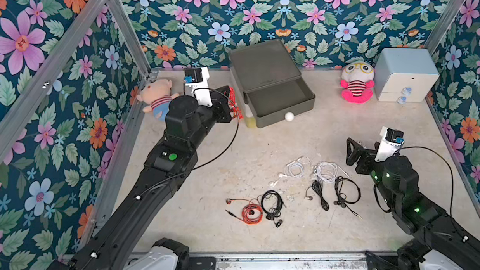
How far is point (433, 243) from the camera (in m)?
0.57
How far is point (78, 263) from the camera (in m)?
0.40
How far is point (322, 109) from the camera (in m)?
1.11
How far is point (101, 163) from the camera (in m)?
0.96
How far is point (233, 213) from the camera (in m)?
0.85
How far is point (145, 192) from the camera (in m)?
0.49
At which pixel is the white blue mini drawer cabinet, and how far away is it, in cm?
(401, 75), 100.6 cm
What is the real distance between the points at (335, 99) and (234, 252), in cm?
65.6
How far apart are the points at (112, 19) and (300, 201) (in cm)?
90.8
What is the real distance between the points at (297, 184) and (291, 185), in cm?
2.1
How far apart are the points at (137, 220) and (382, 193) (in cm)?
52.9
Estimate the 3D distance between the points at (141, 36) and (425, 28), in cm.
111.8
